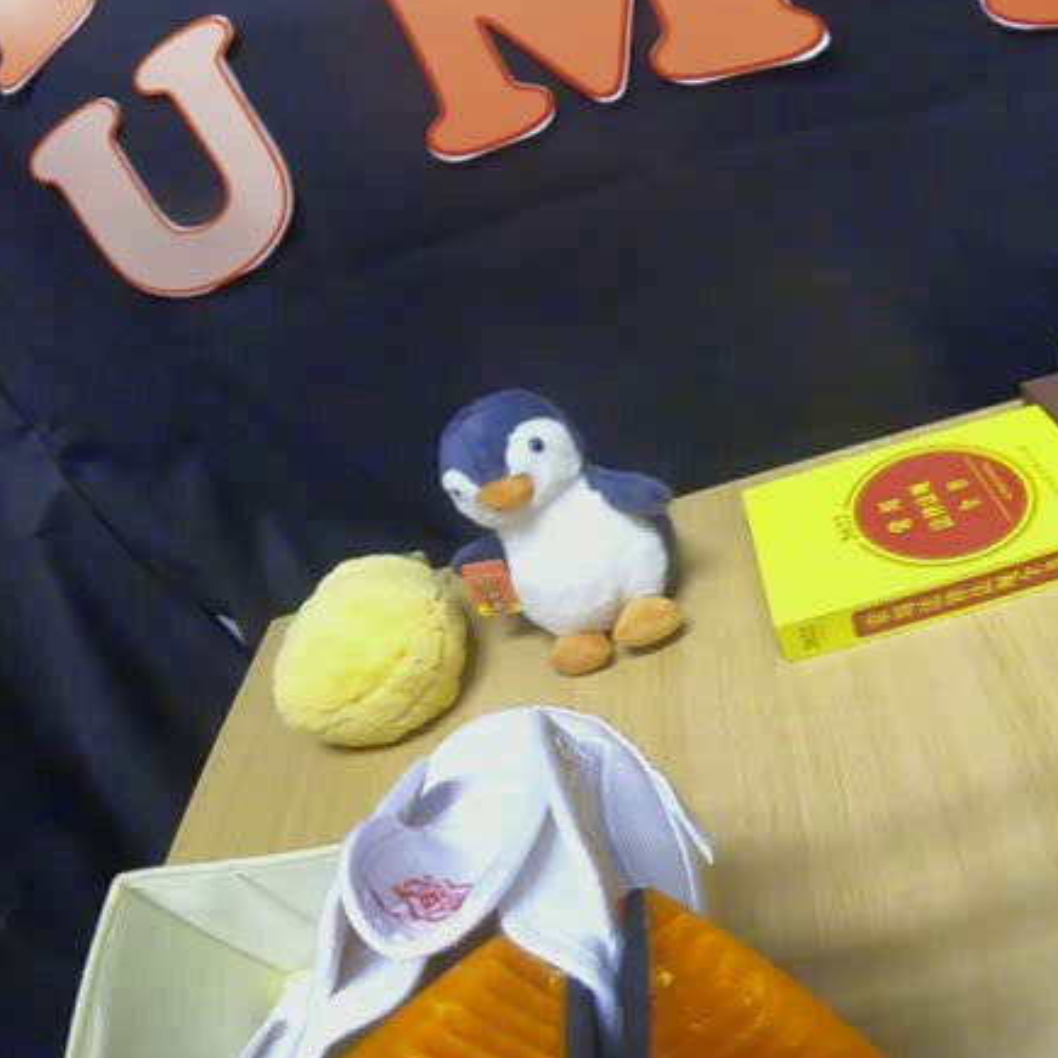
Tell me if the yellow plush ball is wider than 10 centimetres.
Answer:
Yep.
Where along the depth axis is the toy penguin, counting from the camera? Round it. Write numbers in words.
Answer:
Fifty-five centimetres.
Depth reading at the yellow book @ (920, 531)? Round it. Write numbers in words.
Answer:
Fifty-one centimetres.
